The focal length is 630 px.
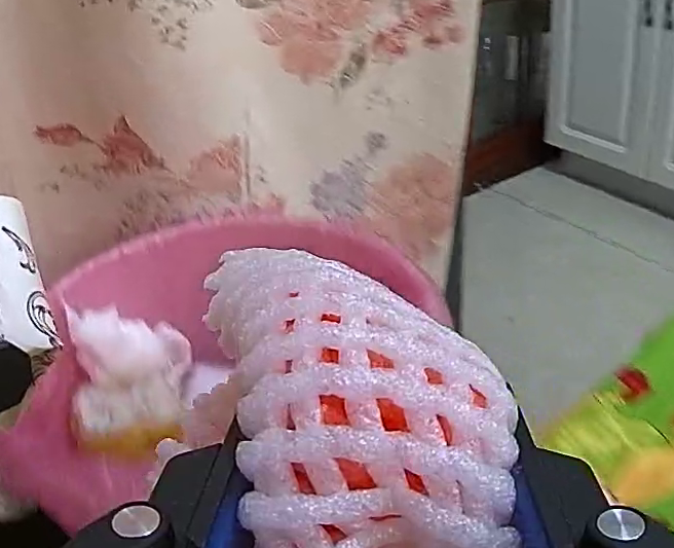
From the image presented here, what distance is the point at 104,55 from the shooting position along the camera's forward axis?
38.4 centimetres

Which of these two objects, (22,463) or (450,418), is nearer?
(450,418)

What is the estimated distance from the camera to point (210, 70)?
416 mm

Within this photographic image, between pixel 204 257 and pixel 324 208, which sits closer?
pixel 204 257

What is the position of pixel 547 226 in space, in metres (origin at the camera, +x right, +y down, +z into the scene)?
(0.599, -0.133, 1.740)

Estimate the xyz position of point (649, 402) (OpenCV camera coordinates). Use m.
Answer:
(0.183, 0.078, 0.336)

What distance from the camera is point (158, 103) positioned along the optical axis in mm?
405

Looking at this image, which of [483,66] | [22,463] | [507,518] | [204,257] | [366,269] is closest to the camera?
[507,518]

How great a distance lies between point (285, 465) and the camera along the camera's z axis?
0.09 meters

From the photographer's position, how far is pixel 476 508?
3.43 inches

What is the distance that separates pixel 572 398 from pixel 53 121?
108.5cm

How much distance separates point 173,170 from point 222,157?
3.8cm

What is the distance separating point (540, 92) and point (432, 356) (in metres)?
2.23

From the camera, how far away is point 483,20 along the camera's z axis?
74.84 inches

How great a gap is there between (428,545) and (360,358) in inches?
1.22

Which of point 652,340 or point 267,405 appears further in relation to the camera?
point 652,340

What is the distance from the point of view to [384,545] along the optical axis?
90 millimetres

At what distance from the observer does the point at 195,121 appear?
0.42m

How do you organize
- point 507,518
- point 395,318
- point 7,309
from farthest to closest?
point 7,309
point 395,318
point 507,518

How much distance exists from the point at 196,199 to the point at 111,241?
78 millimetres

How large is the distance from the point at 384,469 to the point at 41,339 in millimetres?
116

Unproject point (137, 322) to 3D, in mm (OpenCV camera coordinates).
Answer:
(-133, 33, 408)

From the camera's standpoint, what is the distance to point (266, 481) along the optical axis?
9.0 centimetres
